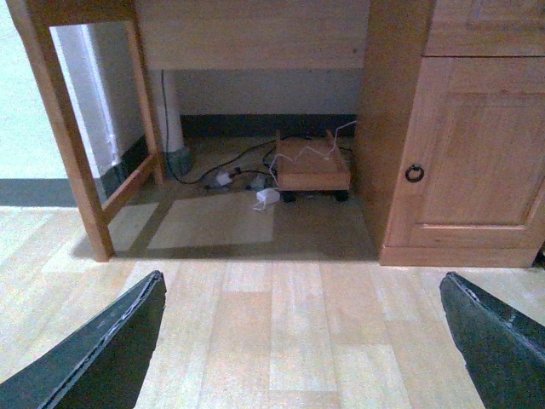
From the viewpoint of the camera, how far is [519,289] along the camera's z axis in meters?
0.835

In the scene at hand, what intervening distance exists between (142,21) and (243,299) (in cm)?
94.5

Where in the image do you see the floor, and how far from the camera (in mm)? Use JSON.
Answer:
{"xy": [255, 323], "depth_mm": 768}

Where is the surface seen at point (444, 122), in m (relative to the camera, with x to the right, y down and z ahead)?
(0.368, -0.184, 0.720)

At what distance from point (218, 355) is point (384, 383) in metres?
0.331

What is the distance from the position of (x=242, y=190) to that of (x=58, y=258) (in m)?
0.647

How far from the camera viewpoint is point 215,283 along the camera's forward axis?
0.877 m

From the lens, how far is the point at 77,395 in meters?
0.063

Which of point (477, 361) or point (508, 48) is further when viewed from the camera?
point (508, 48)

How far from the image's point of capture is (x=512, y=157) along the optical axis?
755 millimetres

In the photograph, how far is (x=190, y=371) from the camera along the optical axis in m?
0.665

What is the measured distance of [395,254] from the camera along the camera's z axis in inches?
35.36

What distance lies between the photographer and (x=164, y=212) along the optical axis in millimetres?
1171

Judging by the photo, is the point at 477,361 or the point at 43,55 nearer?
the point at 477,361

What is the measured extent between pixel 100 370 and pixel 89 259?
39.92 inches

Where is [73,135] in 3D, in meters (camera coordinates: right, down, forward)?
(-0.455, -0.166, 0.768)

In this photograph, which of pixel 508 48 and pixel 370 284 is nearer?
pixel 508 48

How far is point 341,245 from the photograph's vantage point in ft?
3.340
